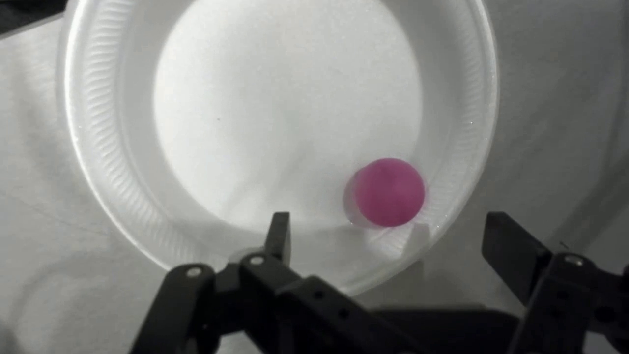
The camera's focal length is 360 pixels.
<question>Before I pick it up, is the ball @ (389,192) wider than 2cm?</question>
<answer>yes</answer>
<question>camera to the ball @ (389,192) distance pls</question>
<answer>20.7cm</answer>
